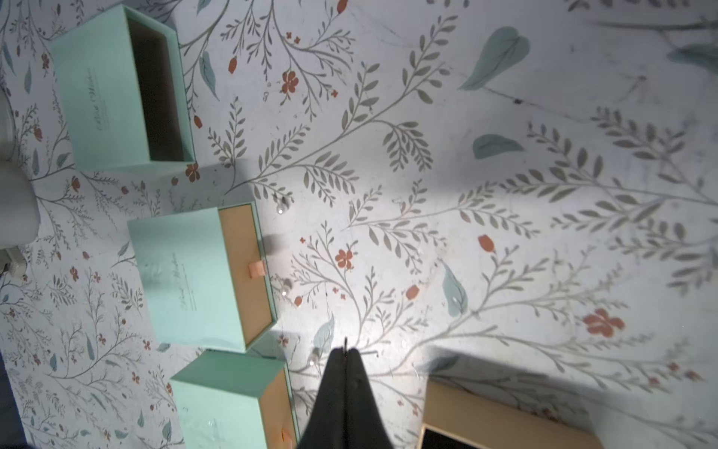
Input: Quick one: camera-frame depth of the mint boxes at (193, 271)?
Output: 17.0 cm.
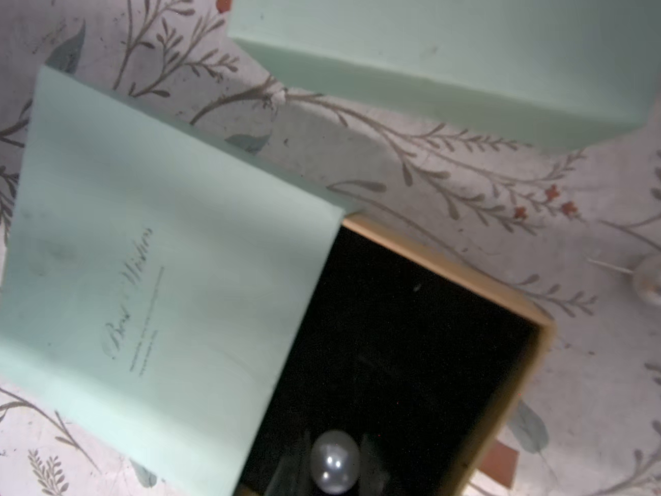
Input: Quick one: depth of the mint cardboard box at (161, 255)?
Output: 9.6 cm.
